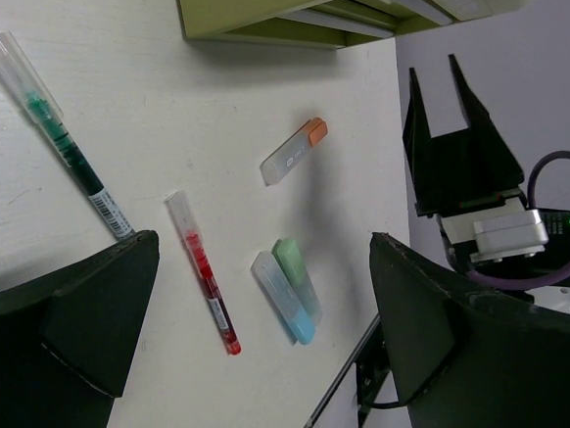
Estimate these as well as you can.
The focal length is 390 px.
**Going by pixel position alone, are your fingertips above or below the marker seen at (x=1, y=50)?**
below

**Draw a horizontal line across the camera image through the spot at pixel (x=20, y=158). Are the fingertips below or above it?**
below

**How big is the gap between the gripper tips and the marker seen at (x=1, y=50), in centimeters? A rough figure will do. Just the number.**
14

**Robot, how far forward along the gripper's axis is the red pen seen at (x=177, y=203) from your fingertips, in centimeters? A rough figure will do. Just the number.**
8

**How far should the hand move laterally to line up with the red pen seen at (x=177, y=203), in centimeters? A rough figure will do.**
left: 6

